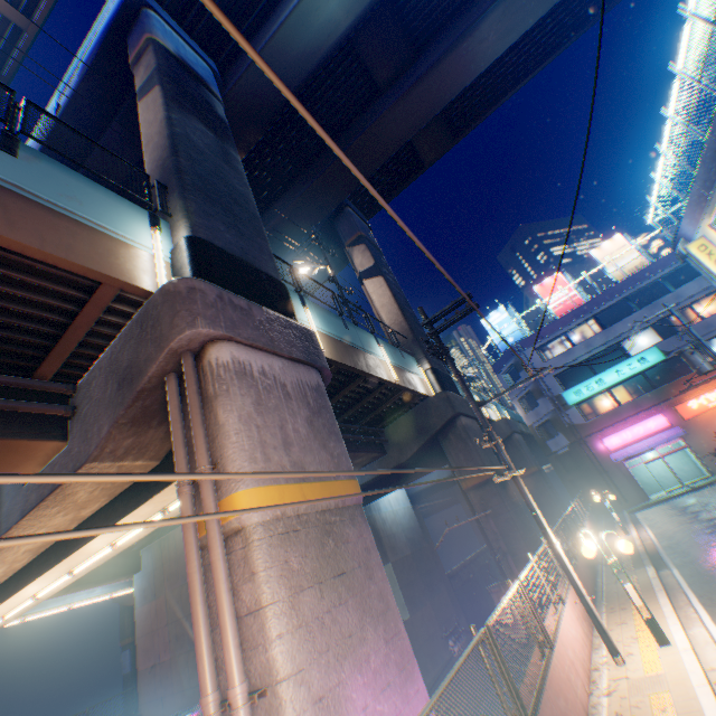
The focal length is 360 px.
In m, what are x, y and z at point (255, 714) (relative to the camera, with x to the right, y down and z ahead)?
(-1.24, 4.33, 4.35)

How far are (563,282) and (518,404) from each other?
12765mm

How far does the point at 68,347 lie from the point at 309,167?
20.4m

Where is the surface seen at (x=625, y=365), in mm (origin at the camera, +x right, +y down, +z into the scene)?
(21974, 596, 29359)

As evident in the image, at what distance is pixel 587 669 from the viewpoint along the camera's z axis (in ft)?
25.0

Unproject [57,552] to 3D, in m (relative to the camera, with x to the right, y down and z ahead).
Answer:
(-8.20, 5.30, 9.77)

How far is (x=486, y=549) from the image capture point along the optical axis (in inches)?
1650

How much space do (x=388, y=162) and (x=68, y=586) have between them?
31888mm

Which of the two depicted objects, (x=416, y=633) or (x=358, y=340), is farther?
(x=416, y=633)

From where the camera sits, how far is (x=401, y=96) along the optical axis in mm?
20219

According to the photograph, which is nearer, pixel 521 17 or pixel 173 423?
pixel 173 423

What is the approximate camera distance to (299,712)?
4219 millimetres

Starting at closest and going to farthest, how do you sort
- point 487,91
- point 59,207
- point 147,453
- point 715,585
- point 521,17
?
point 59,207 → point 147,453 → point 715,585 → point 521,17 → point 487,91

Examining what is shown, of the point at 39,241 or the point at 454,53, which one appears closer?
the point at 39,241

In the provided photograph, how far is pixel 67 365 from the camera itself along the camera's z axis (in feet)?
26.3

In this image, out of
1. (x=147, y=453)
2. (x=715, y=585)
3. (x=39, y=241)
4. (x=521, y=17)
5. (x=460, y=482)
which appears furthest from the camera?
(x=521, y=17)

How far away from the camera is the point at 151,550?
2183 centimetres

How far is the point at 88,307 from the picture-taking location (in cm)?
673

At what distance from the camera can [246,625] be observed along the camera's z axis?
186 inches

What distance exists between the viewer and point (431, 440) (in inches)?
714

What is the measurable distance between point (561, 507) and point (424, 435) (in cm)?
1699

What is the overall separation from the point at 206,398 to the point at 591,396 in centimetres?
3307

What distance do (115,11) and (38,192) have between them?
47.2 ft
